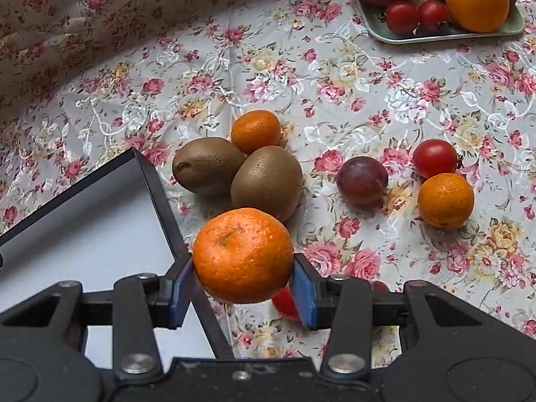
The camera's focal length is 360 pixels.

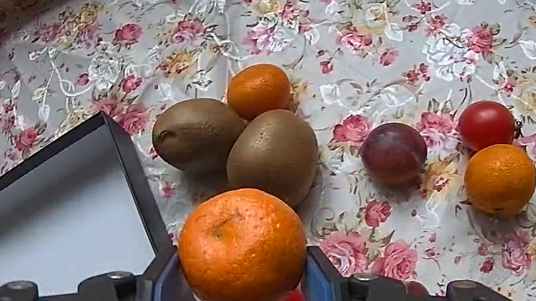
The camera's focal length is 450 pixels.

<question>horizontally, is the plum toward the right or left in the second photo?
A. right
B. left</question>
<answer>A</answer>
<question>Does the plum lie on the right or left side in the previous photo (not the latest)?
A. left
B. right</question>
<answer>B</answer>
